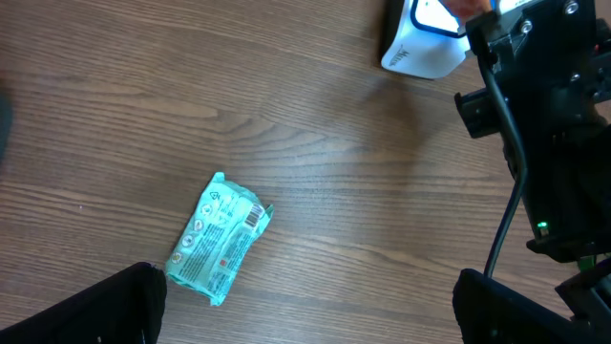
the teal packet located at (227, 224) width across: 7.0 cm.
max dimension of the teal packet located at (227, 224): 11.5 cm.
the teal packet located at (227, 224) depth value: 33.3 cm.
